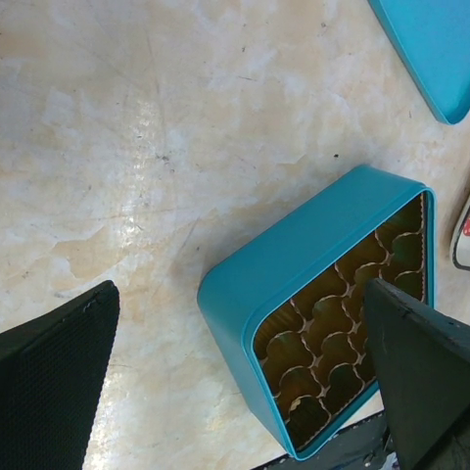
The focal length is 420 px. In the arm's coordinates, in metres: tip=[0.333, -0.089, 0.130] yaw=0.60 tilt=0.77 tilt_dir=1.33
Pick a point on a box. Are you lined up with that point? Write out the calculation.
Box: at (281, 299)
Spot straight below the gripper: (120, 206)
Offset right in the picture ≈ 0.073 m
Offset up in the picture ≈ -0.057 m
Picture right, in the arm's axes = (cos(yaw), sin(yaw)) = (cos(0.60), sin(0.60)) = (0.825, 0.565)
Picture up, in the arm's axes = (-sin(yaw), cos(yaw)) = (-0.565, 0.825)
Move = offset right × picture right + offset up × picture up = 0.073 × (0.825, 0.565) + (-0.057) × (-0.565, 0.825) = (0.092, -0.006) m
Target = tip + move = (0.333, -0.089) + (0.092, -0.006) = (0.425, -0.095) m
Length of the move = √(0.092² + (-0.006)²) = 0.092 m
Lined up (within 0.02 m)? 0.092 ≥ 0.02, so no
